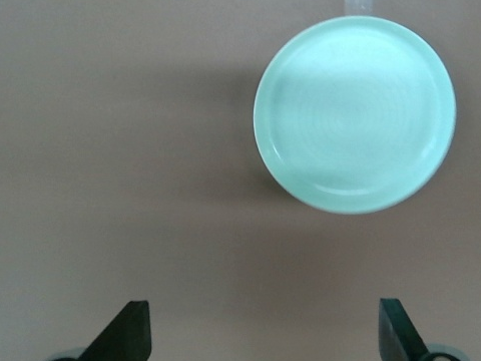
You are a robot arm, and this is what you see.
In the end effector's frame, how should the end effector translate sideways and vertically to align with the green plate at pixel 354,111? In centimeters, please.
7.1 right, then 9.1 up

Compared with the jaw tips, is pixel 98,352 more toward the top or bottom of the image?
bottom

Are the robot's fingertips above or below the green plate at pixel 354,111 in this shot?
below

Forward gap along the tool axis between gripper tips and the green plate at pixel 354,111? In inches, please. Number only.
8.4

